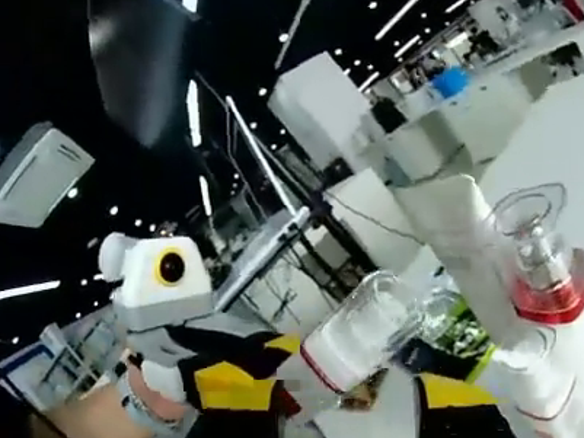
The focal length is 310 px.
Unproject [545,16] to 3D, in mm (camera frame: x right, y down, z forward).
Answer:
(3048, -2828, 2297)

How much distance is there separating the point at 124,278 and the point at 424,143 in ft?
11.984

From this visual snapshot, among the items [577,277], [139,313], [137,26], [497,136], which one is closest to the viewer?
[577,277]

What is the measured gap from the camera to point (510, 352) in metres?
0.096

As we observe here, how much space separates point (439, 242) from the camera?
0.500ft

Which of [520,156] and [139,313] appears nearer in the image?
[139,313]

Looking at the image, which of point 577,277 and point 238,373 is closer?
point 577,277

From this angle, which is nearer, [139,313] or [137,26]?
[139,313]

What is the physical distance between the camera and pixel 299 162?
540.7 cm

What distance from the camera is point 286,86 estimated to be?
13.706ft

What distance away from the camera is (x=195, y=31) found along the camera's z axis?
1.299ft

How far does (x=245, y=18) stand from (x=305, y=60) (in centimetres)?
178.2

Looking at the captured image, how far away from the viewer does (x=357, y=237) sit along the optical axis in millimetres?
1997

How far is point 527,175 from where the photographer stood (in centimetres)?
41.8

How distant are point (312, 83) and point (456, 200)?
14.982ft

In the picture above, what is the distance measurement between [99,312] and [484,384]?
568.8 cm

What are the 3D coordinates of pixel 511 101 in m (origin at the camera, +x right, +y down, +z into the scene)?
(1.758, -1.051, 1.943)

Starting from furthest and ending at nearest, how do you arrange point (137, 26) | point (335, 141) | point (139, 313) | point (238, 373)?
1. point (335, 141)
2. point (137, 26)
3. point (139, 313)
4. point (238, 373)

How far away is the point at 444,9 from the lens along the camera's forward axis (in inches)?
160.78

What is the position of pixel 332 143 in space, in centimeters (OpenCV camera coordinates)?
(54.8, -107.2, 422.0)

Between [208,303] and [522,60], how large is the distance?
277.0 cm

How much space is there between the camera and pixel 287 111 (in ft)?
15.008

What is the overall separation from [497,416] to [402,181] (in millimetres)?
4208
